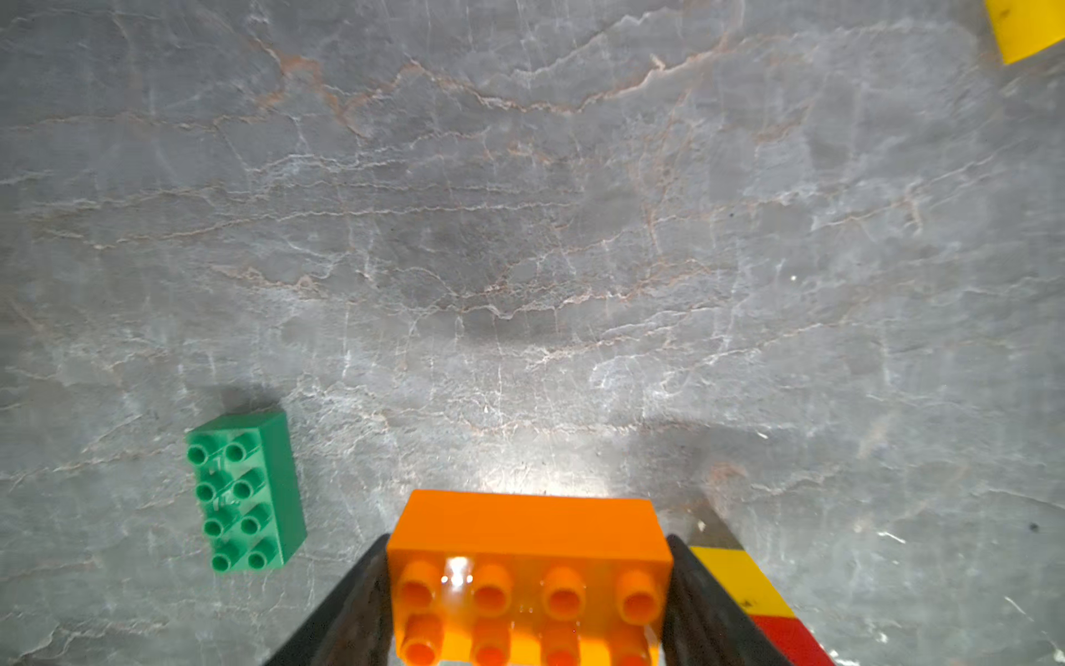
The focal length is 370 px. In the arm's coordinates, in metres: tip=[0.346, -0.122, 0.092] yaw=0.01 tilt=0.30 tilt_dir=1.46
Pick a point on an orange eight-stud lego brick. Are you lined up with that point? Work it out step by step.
Orange eight-stud lego brick: pixel (534, 581)
Where the gripper would land: (529, 548)
Offset right in the picture ~ 0.001 m
Offset up in the picture ~ 0.002 m
Picture right, in the arm's axes = (cos(yaw), sin(yaw)) = (cos(0.01), sin(0.01)) = (1.000, 0.010)
Picture up, in the arm's axes = (-sin(yaw), cos(yaw)) = (-0.010, 1.000)
Move = offset right * picture right + offset up * picture up = 0.001 * (1.000, 0.010) + 0.002 * (-0.010, 1.000) = (0.001, 0.002) m
Target = tip + move = (0.346, -0.122) + (0.001, 0.002) = (0.347, -0.120) m
Length of the move = sqrt(0.001**2 + 0.002**2) = 0.002 m
Lined up (within 0.02 m)? 0.002 < 0.02, so yes
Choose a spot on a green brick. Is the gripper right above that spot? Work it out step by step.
Green brick: pixel (238, 454)
Where the gripper would land: (529, 548)
Offset right in the picture ~ -0.122 m
Offset up in the picture ~ -0.007 m (as if seen from straight overhead; perspective puts the point's pixel above the landing spot)
Picture right, in the arm's axes = (cos(yaw), sin(yaw)) = (cos(0.01), sin(0.01)) = (1.000, 0.010)
Picture up, in the arm's axes = (-sin(yaw), cos(yaw)) = (-0.010, 1.000)
Move = offset right * picture right + offset up * picture up = -0.122 * (1.000, 0.010) + (-0.007) * (-0.010, 1.000) = (-0.122, -0.008) m
Target = tip + move = (0.346, -0.122) + (-0.122, -0.008) = (0.224, -0.130) m
Length of the move = sqrt((-0.122)**2 + (-0.008)**2) = 0.122 m
Lined up (within 0.02 m)? 0.122 >= 0.02, so no
